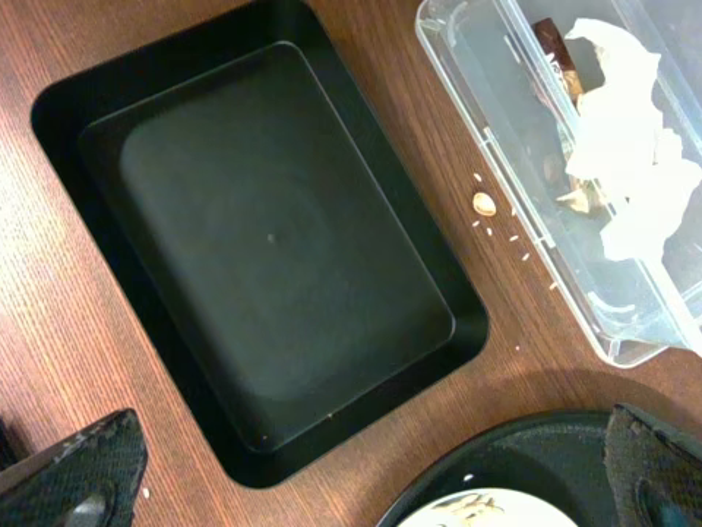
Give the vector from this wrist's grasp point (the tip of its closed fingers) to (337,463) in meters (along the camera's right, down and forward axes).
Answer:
(-0.014, 0.102, 0.228)

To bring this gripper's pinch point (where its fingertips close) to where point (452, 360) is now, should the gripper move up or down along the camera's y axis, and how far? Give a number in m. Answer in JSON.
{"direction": "down", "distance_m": 0.034}

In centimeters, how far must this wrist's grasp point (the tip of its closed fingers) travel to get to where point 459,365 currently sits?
23.8

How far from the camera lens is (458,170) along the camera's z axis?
360mm

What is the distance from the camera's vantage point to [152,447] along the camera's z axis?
30.9 cm

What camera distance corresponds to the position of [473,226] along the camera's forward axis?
35.6 cm

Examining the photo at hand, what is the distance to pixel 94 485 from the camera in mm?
81

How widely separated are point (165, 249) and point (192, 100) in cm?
10.7

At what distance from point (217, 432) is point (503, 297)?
22.1 cm

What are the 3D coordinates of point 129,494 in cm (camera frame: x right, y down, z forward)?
(-4.2, 4.4, 9.2)

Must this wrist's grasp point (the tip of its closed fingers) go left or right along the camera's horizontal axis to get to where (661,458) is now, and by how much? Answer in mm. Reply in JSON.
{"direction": "right", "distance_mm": 46}

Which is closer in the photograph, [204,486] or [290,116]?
[204,486]

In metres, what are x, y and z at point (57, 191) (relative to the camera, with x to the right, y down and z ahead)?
(-0.191, -0.047, 0.320)

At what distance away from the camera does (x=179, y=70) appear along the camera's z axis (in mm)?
330

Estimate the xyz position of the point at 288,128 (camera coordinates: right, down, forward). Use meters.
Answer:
(-0.044, -0.097, 0.345)

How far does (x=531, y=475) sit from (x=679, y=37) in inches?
14.56

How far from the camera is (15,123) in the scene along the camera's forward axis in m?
0.322

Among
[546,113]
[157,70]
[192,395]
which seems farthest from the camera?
[546,113]

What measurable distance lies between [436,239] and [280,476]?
0.182 m

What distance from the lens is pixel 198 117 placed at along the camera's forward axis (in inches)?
13.27

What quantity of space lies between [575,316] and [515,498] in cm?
14.1

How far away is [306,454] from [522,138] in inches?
11.01

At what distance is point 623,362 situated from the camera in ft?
1.169

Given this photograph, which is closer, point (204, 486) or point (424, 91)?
point (204, 486)

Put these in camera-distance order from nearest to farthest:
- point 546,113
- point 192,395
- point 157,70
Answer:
1. point 192,395
2. point 157,70
3. point 546,113

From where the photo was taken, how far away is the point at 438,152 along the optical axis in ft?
1.179

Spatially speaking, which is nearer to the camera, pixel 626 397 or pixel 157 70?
pixel 157 70
